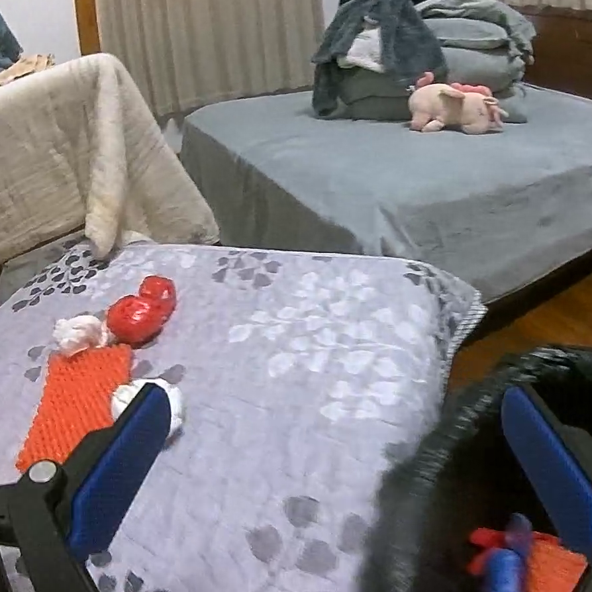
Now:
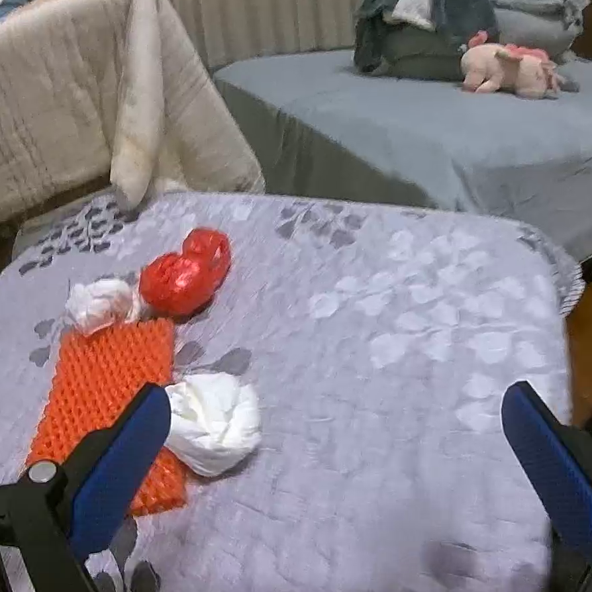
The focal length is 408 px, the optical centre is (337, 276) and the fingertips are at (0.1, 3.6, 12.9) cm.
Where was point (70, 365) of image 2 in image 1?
[56, 379]
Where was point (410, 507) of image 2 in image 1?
[279, 472]
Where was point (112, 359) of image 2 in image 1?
[87, 374]
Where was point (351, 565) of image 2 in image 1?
[234, 508]
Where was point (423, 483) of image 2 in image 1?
[290, 456]
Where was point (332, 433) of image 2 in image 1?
[233, 422]
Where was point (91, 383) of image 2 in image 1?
[72, 393]
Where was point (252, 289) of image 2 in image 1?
[190, 322]
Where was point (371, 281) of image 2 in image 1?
[278, 313]
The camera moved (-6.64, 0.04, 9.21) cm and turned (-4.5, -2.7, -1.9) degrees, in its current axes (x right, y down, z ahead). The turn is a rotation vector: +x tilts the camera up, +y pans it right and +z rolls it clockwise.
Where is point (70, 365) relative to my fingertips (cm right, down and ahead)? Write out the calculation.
In image 1: (56, 379)
Lens distortion: too large to triangulate
Estimated depth ≈ 23.3 cm
Right of the camera ≈ -18.5 cm
Down from the camera ≈ 6.2 cm
Offset = (right, down, depth) - fingertips = (-18.5, 6.2, 23.3) - (0.1, 3.6, 12.9) = (-18.6, 2.6, 10.4) cm
Between the fingers? no
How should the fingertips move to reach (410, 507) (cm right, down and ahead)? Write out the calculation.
In image 1: (279, 472)
Lens distortion: too large to triangulate
Estimated depth ≈ 16.9 cm
Right of the camera ≈ 3.5 cm
Down from the camera ≈ 11.0 cm
Offset = (right, down, depth) - fingertips = (3.5, 11.0, 16.9) - (0.1, 3.6, 12.9) = (3.4, 7.4, 4.0) cm
Between the fingers? no
